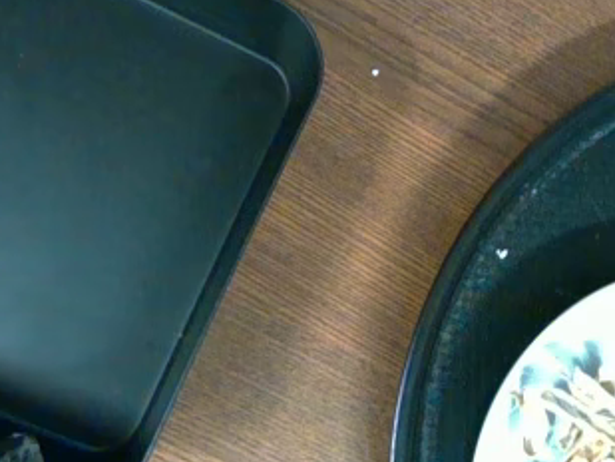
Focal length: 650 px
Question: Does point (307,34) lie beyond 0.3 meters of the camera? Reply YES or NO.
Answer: NO

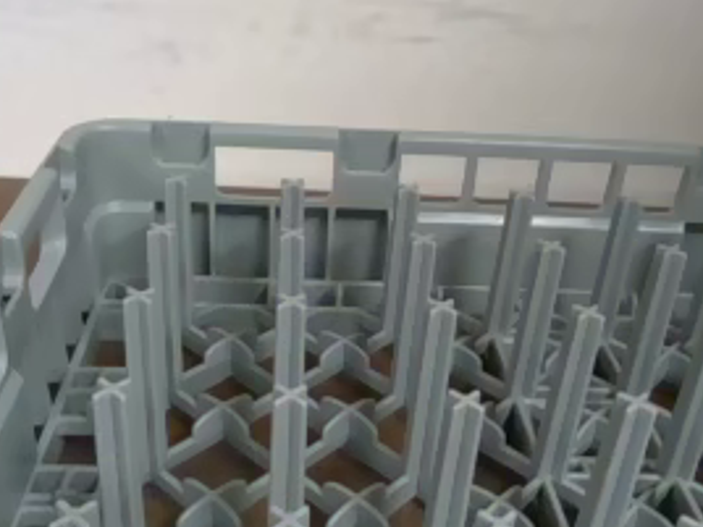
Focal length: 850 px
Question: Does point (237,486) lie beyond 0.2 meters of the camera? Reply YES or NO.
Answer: YES

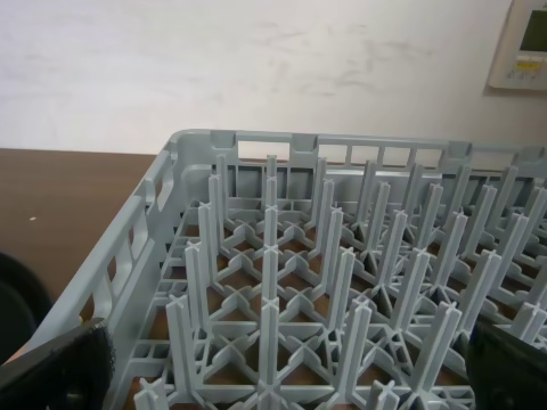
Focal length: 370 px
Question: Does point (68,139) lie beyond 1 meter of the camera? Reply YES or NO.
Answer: NO

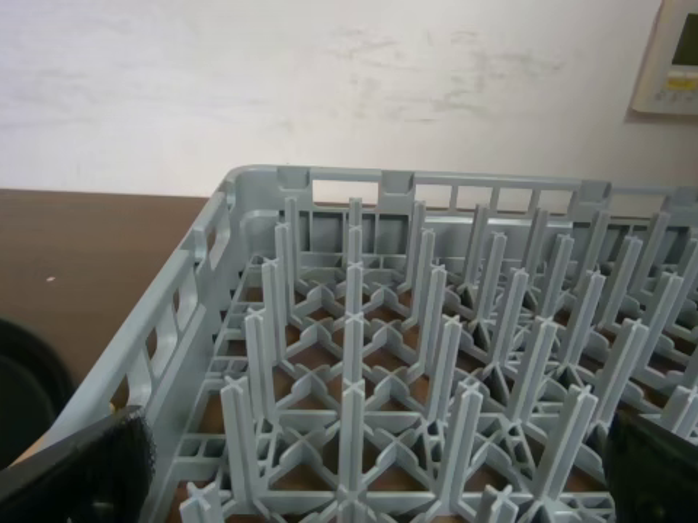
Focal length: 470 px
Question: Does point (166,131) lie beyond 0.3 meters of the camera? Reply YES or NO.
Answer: YES

